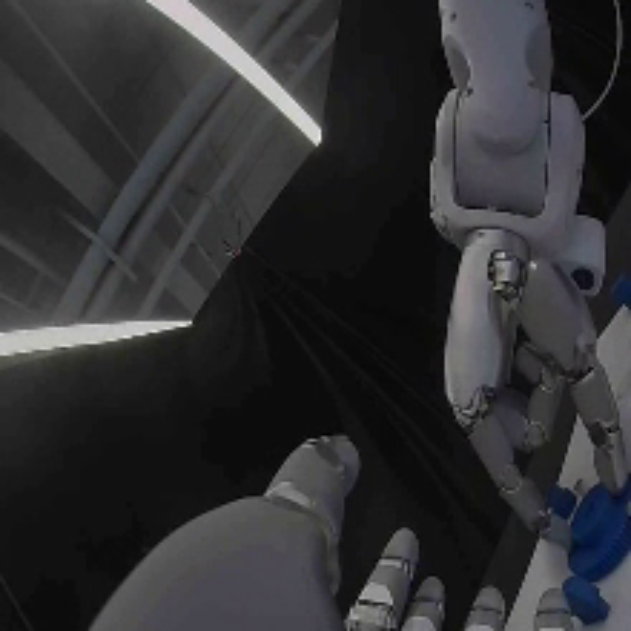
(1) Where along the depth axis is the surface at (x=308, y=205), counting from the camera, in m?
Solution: 1.773
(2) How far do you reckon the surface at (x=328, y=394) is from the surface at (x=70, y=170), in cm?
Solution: 212.9
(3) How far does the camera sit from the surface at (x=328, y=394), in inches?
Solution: 51.1
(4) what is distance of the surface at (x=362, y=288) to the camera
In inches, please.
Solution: 59.6
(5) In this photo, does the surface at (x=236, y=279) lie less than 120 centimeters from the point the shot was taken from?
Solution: nope
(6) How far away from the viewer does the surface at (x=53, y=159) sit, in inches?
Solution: 83.3
